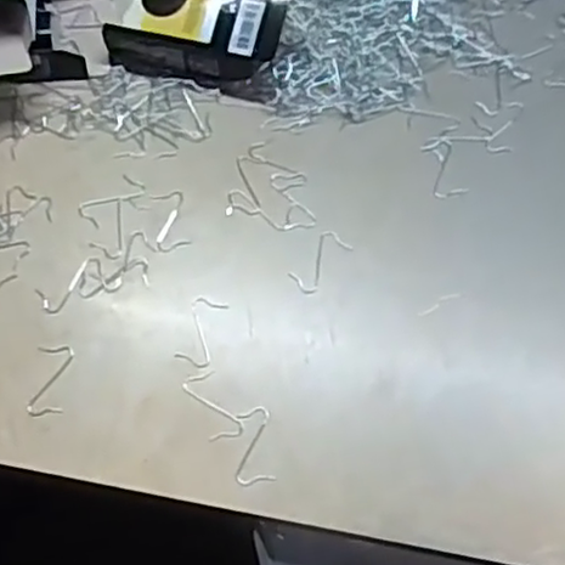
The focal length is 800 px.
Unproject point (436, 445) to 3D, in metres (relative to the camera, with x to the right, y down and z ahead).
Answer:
(0.069, 0.073, 0.357)

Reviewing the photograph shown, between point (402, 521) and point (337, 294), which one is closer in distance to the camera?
point (402, 521)

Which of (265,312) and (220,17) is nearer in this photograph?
(265,312)

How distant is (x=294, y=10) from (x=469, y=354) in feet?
0.737

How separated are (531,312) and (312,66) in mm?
180

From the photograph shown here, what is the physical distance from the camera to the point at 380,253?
1.322 feet

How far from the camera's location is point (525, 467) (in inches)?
13.89

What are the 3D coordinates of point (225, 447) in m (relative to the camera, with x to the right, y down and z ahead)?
(-0.026, 0.074, 0.353)

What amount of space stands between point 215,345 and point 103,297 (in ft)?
0.201

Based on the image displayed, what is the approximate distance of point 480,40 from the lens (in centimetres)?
46.7

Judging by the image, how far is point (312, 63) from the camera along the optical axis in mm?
454

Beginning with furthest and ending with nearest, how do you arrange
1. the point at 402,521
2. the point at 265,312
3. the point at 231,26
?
the point at 231,26
the point at 265,312
the point at 402,521

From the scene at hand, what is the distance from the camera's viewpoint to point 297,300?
39.0cm

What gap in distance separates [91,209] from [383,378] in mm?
172

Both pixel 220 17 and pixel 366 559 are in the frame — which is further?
pixel 220 17

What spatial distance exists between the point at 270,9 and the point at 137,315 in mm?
180

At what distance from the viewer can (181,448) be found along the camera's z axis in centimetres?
35.2

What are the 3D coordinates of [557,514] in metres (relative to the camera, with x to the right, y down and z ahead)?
(0.117, 0.099, 0.341)

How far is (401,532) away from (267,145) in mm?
212

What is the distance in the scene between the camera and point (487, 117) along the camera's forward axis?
440 mm

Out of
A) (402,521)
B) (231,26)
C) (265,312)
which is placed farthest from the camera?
(231,26)

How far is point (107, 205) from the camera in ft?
1.354

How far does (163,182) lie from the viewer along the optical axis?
42.0cm
